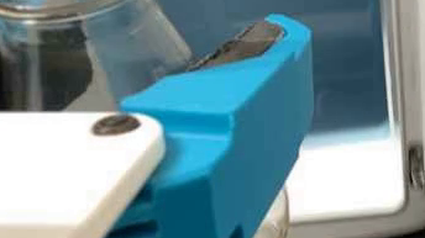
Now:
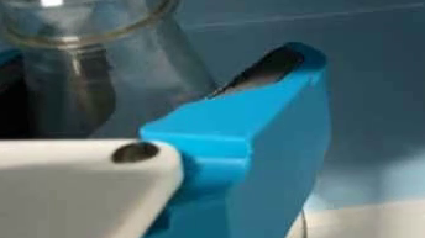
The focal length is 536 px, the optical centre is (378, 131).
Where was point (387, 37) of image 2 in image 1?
[351, 95]
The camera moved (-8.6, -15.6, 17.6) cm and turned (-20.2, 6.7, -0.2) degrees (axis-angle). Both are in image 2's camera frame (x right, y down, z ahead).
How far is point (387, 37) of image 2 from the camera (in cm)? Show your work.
Match in image 1: (351, 95)
Lens distortion: small
With the camera's turn undone = (351, 95) rotated by (20.2, -6.7, 0.2) degrees = (282, -111)
Disparity in y = -111 - 37 = -148 px
Pixels from centre = -111 - 131 = -242 px
Depth = (focal length * move down - pixels from centre * move ahead) / disparity = (536 * (-15.6) - (-242) * 17.6) / (-148) = (-8361.6 - (-4259.2)) / (-148) = -4102.4 / (-148) = 27.7 cm
